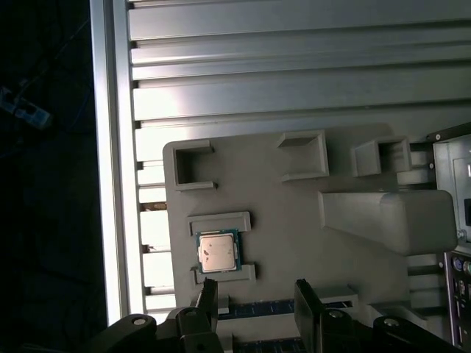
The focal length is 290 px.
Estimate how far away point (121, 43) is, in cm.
28.2
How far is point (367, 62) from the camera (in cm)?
28.3
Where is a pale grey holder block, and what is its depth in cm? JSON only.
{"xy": [385, 154], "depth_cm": 26.0}
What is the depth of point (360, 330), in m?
0.10
